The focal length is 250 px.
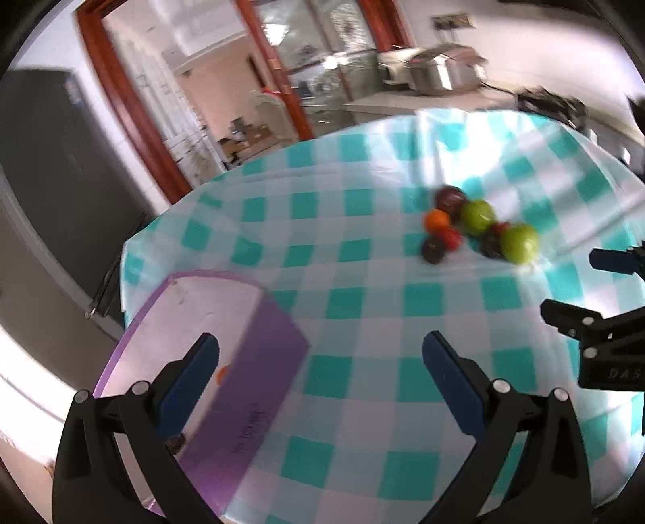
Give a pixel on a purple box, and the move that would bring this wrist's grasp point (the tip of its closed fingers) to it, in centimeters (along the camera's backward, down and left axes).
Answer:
(257,363), offset (-9.7, 6.2, 6.4)

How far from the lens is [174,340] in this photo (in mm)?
370

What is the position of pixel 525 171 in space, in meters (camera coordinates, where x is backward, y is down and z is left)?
(-0.293, -0.158, -0.340)

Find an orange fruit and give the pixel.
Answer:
(222, 373)

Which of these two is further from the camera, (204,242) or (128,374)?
(204,242)

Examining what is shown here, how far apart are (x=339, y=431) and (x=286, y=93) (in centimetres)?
131.1

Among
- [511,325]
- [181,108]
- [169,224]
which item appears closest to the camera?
[511,325]

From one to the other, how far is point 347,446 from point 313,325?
0.569 feet

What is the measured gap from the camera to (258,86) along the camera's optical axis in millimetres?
3908

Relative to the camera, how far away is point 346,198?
18.53 inches

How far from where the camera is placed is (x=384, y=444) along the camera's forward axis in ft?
0.659

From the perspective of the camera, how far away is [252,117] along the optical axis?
4235 mm

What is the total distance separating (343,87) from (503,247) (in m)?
1.288

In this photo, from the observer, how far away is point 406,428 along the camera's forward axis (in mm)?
205

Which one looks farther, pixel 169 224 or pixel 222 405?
pixel 169 224

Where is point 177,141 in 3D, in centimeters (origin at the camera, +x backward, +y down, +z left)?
(-138.6, -87.9, 103.1)

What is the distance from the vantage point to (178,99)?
6.214 ft

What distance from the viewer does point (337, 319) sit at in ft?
1.106

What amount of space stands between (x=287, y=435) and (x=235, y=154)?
498.8cm
